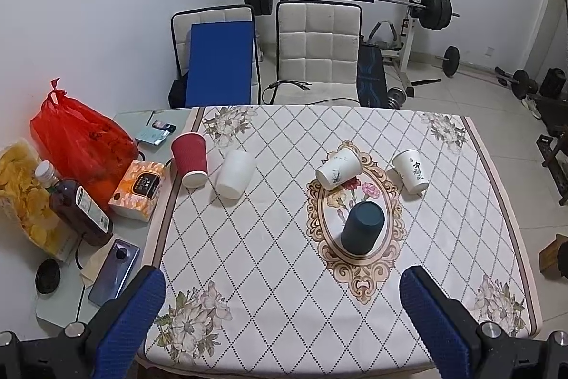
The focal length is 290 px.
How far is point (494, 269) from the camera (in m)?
0.506
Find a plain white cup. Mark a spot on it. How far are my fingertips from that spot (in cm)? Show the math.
Where the fingertips would meet: at (280, 259), depth ≈ 13.1 cm
Plain white cup: at (237, 169), depth ≈ 61.8 cm
Ahead = object depth − fingertip depth = 61.8 − 13.1 = 48.7 cm
Right of the fingertips ≈ -9.3 cm
Down from the fingertips ≈ -6.3 cm
Distance = √(ahead² + right² + down²) = √(48.7² + (-9.3)² + (-6.3)²) = 50.0 cm
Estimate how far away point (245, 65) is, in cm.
120.5
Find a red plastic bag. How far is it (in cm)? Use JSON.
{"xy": [89, 150], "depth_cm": 56.4}
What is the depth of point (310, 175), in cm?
67.7
